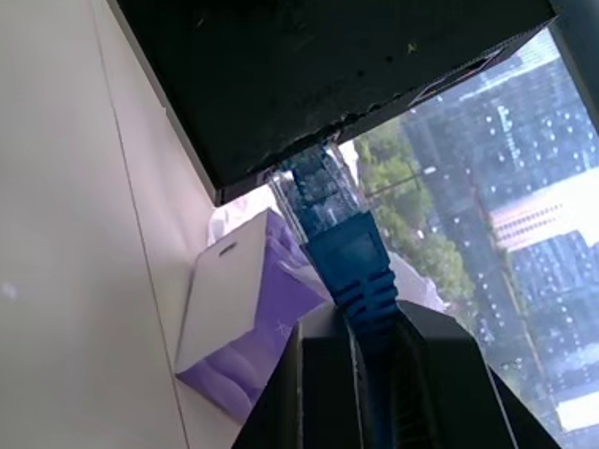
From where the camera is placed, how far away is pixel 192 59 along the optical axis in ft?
0.265

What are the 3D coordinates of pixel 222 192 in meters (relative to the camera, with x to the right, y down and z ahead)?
(-0.010, -0.004, 0.084)

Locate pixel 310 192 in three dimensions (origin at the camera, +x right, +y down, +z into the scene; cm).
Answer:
(0.1, -0.4, 8.6)

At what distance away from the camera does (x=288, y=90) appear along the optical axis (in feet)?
0.270

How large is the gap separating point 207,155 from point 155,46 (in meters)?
0.015

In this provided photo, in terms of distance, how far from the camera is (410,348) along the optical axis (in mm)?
78

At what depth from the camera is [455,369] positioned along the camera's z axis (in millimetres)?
73

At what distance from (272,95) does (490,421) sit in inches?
1.85

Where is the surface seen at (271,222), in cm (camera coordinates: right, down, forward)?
(-1.5, -0.1, 32.6)

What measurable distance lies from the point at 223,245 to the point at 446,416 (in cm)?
28.4

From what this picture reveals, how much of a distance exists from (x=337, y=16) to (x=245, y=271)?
9.22 inches

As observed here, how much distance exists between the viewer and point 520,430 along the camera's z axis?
6.8 centimetres

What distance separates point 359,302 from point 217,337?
0.708 feet

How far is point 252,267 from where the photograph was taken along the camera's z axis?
30.8 centimetres

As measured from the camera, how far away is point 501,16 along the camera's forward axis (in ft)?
0.279

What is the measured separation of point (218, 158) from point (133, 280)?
0.704 feet

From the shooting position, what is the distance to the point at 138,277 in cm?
28.9

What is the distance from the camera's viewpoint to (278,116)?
0.082 meters
